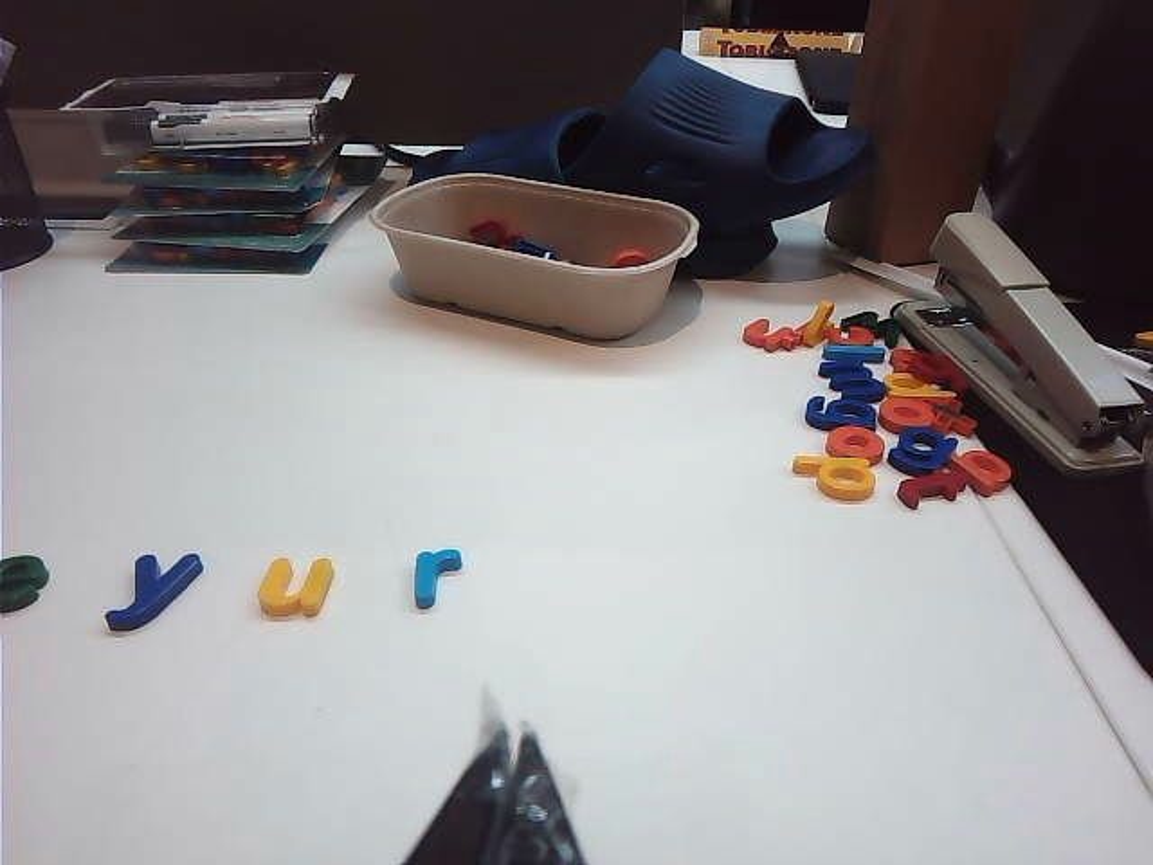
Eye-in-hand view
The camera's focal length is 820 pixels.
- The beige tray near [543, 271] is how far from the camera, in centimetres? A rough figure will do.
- 43cm
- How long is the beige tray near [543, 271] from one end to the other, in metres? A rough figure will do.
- 0.17m
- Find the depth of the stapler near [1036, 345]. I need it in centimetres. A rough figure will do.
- 37cm
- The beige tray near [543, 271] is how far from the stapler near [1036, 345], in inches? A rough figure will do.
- 9in
